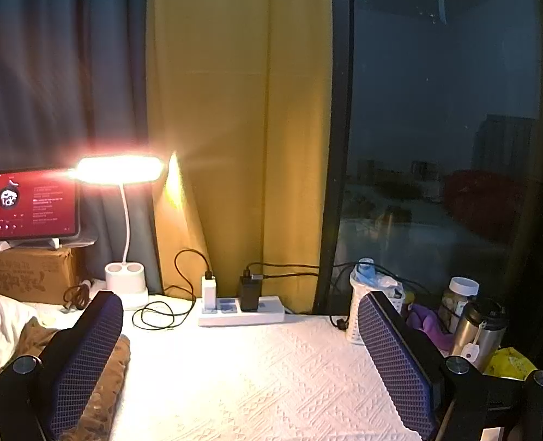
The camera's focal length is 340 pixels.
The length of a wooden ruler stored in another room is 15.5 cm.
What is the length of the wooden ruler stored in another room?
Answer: The length of the wooden ruler is 15.5 cm.
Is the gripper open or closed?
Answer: The gripper is open.
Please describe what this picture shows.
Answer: The picture shows two gripper fingers in front of a white textured surface that holds a lit lamp, a power strip with plugged-in chargers, a screen and several containers, with curtains and a dark window behind.
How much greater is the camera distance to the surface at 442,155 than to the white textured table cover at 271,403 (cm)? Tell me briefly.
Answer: The surface at 442,155 sits 17.5 centimeters further back.
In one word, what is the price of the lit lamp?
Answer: Unknown
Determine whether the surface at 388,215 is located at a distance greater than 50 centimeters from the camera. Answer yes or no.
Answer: yes
